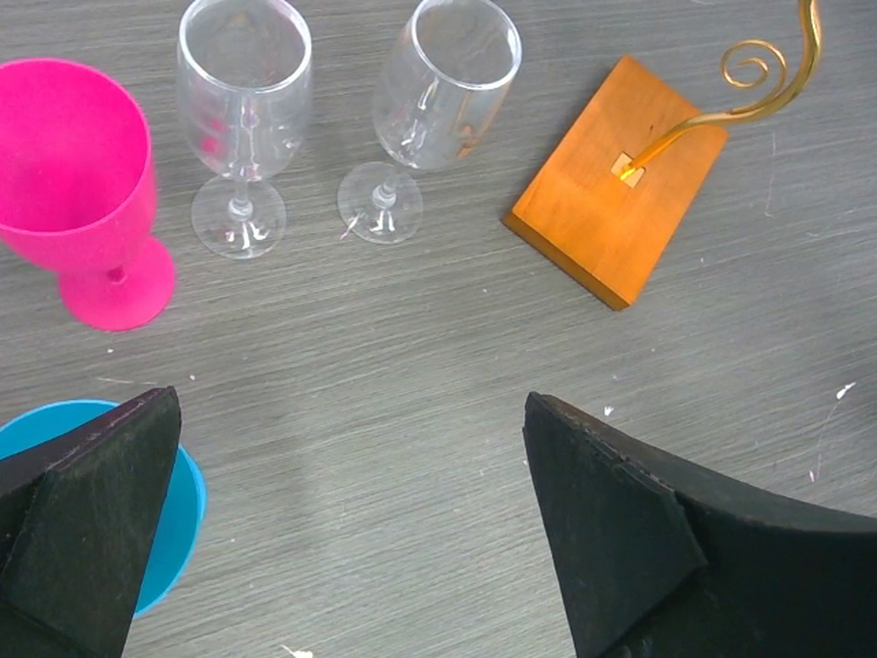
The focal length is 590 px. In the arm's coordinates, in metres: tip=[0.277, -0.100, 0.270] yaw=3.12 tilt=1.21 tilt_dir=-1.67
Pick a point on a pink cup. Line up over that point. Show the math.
Pink cup: pixel (43, 129)
Spot straight below the gripper: (276, 481)
Error right in the image ≈ -0.127 m
Error up in the image ≈ 0.151 m
Image right, in the arm's axes = (cos(yaw), sin(yaw)) = (cos(3.12), sin(3.12)) = (-1.000, 0.022)
Image up, in the arm's axes = (-sin(yaw), cos(yaw)) = (-0.022, -1.000)
Move = error right × image right + error up × image up = -0.127 × (-1.000, 0.022) + 0.151 × (-0.022, -1.000) = (0.124, -0.154) m
Goal = tip + move = (0.277, -0.100) + (0.124, -0.154) = (0.401, -0.254) m
Length of the move = √(0.124² + (-0.154)²) = 0.198 m
Lined up before the move (within 0.02 m)? 0.198 ≥ 0.02, so no
